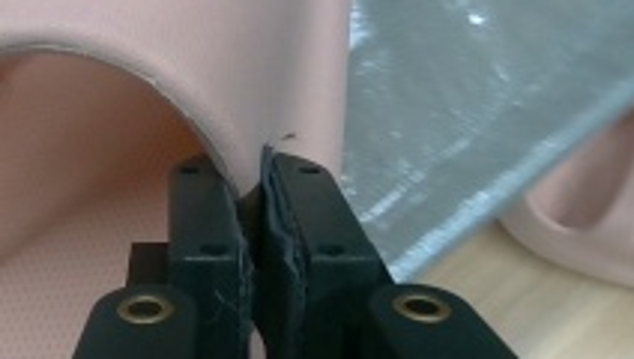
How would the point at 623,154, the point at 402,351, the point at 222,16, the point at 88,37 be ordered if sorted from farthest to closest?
the point at 623,154 → the point at 222,16 → the point at 88,37 → the point at 402,351

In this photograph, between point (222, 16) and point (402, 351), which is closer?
point (402, 351)

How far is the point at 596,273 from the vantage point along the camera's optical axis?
384mm

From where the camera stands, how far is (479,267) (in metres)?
0.391

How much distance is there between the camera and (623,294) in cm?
40.1

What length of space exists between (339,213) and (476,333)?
0.091 ft

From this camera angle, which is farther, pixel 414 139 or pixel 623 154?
pixel 623 154

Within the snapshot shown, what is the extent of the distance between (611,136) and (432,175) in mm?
224

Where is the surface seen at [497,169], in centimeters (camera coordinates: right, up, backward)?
(5.1, 0.3, -20.0)

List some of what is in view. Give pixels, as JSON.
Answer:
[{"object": "shiny shelf", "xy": [524, 1]}]

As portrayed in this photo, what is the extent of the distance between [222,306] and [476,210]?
0.401ft

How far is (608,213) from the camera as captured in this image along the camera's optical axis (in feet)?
1.164

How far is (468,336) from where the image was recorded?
7.5 centimetres

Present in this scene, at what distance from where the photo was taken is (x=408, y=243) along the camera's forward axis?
18.6 centimetres

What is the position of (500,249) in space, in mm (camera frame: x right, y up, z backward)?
(103, -41, -396)

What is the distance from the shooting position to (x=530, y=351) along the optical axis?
1.249 ft

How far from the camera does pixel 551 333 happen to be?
38.6cm

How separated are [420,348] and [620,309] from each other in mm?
367
